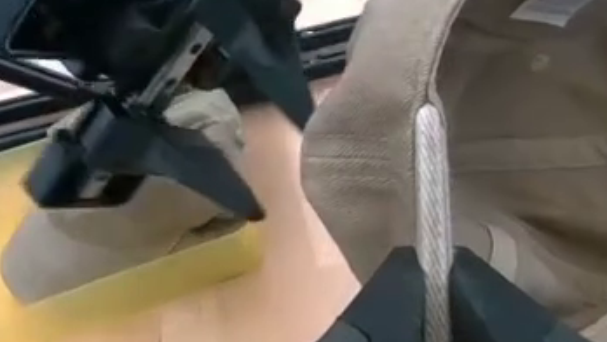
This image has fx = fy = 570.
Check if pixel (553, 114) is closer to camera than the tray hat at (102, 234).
yes

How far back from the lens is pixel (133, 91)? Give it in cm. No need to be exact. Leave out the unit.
28

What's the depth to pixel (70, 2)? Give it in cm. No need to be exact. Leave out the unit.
25

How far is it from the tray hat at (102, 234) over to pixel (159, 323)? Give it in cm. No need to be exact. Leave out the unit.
9

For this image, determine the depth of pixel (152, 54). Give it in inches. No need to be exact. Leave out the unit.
11

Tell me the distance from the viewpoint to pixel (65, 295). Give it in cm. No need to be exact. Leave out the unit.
46

